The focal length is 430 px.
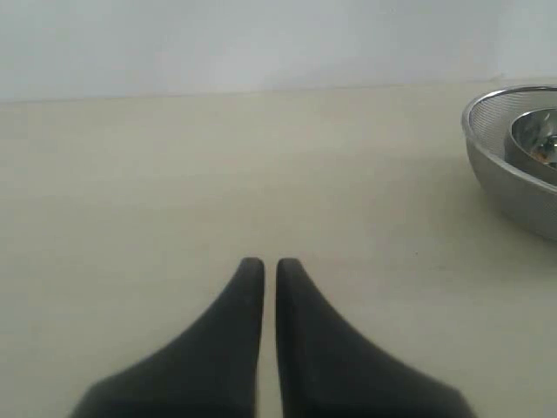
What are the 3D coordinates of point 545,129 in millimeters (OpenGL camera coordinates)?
(264, 59, -425)

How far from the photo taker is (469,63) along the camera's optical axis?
0.659 meters

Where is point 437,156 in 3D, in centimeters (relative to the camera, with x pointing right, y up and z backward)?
(18.0, 3.7, -48.3)

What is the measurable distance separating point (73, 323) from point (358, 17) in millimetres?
524

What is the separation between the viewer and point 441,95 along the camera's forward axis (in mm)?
625

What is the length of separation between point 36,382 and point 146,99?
0.457 meters

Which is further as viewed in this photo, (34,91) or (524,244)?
(34,91)

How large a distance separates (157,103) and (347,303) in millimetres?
448

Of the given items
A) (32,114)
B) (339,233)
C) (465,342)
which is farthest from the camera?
(32,114)

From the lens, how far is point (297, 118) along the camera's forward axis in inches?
22.78

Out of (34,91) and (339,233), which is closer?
(339,233)

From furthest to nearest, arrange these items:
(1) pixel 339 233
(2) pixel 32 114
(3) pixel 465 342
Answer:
1. (2) pixel 32 114
2. (1) pixel 339 233
3. (3) pixel 465 342

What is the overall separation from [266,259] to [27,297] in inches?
7.34

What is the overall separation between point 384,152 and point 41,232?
1.191 feet

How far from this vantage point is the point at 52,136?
557 millimetres

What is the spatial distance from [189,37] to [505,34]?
1.507 ft

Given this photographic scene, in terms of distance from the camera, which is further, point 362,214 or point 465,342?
point 362,214

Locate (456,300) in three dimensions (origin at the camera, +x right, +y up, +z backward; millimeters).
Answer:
(132, -81, -317)

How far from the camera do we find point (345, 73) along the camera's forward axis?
0.659m

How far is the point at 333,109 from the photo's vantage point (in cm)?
60.1

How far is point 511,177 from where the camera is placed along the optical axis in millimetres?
327

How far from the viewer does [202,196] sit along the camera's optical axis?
435 mm

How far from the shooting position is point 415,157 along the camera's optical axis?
1.586 feet
